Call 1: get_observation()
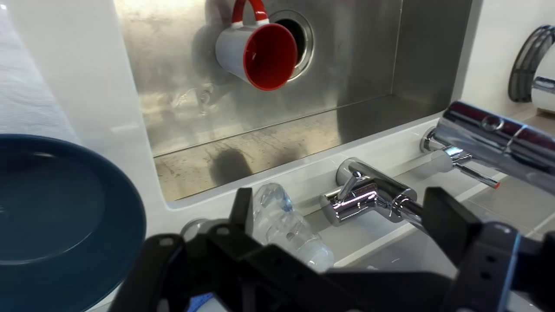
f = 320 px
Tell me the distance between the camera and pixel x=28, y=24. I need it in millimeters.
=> 242
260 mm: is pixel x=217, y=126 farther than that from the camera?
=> Yes.
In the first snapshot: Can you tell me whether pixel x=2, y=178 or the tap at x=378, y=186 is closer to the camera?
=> pixel x=2, y=178
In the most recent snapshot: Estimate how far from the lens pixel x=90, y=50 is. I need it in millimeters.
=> 269
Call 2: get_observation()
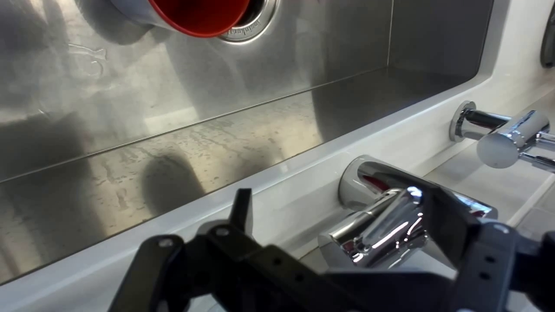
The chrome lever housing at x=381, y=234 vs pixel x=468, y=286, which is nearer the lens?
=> pixel x=468, y=286
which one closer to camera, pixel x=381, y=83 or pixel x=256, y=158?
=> pixel x=256, y=158
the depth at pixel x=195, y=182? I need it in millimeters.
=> 247
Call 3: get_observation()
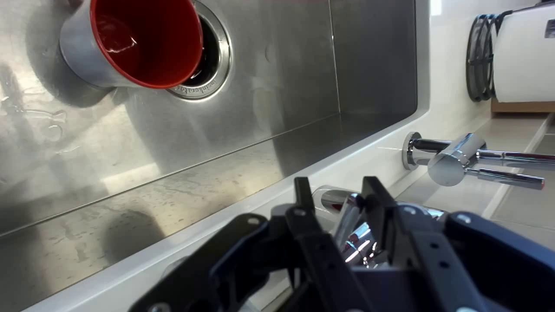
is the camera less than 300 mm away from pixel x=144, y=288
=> Yes.
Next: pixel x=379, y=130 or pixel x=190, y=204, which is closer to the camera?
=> pixel x=190, y=204
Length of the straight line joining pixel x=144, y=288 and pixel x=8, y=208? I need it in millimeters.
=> 173
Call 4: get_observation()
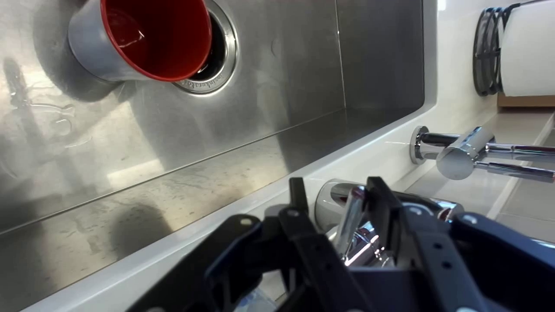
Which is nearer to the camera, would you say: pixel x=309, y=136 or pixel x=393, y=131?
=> pixel x=393, y=131
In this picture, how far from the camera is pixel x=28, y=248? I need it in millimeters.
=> 234
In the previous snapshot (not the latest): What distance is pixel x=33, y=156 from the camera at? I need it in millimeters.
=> 279
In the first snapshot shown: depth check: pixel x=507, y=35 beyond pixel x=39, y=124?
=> Yes.
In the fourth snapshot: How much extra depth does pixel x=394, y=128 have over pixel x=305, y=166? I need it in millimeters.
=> 84
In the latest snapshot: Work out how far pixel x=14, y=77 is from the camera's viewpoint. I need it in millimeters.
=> 263
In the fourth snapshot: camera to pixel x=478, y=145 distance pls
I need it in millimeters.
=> 367
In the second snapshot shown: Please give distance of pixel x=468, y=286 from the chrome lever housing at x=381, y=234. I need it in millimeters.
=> 136
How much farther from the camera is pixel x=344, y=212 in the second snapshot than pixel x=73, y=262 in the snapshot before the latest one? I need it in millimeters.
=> 91
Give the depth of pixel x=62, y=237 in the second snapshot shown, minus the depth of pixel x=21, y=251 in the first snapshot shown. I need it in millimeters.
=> -89
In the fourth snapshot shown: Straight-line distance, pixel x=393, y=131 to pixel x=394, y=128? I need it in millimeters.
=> 5
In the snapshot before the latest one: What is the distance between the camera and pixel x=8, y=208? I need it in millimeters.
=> 269
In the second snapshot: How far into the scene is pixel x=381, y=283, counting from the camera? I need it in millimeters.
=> 90
